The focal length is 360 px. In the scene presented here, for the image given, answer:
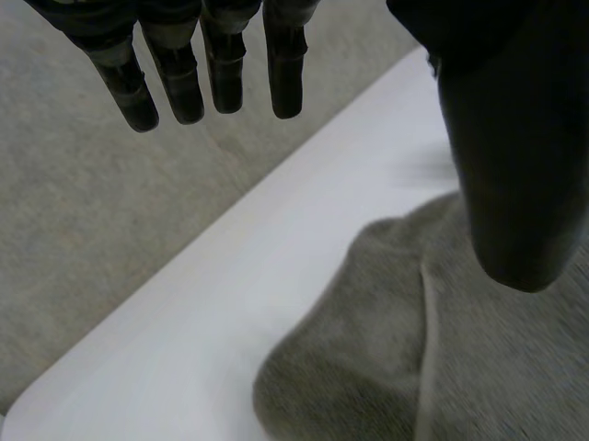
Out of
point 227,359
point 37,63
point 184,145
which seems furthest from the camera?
point 184,145

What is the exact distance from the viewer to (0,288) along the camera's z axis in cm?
57.1

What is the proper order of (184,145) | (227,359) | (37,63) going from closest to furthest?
(227,359) → (37,63) → (184,145)

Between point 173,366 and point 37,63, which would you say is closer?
point 173,366

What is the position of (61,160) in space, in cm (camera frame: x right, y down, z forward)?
(-38.5, -10.4, 59.0)

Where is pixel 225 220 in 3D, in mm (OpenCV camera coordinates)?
(-139, -7, 726)

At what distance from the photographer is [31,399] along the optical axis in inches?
22.06

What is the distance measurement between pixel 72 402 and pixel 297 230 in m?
0.391

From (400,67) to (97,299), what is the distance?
2.877ft

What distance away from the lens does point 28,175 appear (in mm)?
569

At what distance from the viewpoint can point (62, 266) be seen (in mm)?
613

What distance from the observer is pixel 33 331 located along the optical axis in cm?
60.3

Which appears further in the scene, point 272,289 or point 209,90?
point 209,90

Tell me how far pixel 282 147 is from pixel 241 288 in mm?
419

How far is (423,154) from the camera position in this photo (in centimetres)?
52.8

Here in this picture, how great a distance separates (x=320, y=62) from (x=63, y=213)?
2.046 feet

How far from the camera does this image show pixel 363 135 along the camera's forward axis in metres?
0.700

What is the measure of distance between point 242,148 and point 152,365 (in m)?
0.463

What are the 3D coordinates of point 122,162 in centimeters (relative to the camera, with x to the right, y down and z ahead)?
(-30.7, -11.0, 64.1)

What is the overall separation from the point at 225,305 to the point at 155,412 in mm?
145

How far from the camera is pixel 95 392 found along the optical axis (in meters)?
0.478

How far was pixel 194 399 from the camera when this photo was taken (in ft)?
1.227

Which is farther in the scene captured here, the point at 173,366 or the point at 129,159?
the point at 129,159
